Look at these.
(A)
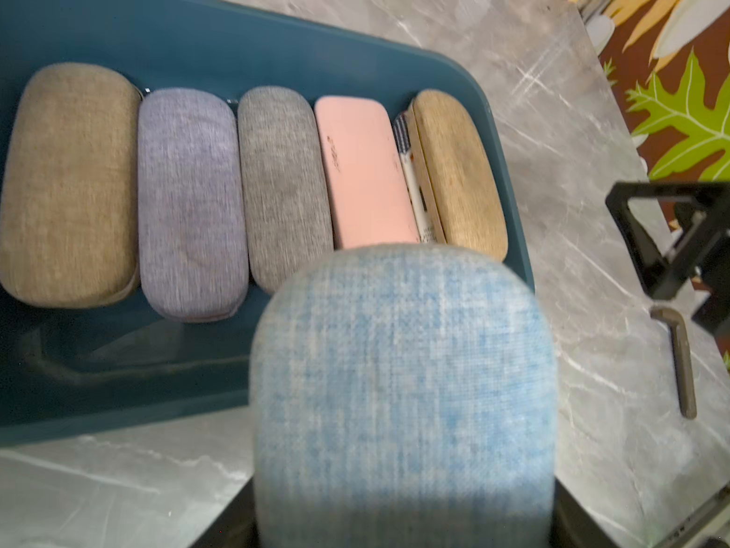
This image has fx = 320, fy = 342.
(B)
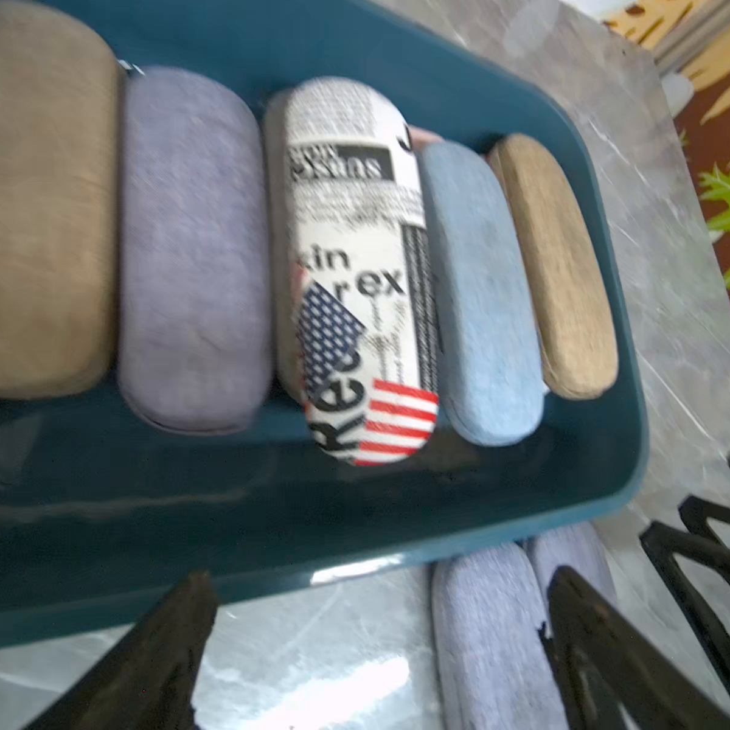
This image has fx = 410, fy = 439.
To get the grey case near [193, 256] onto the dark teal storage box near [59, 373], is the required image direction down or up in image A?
down
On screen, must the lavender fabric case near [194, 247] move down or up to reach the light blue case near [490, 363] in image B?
down
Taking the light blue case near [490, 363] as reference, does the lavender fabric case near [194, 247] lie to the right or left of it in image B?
left
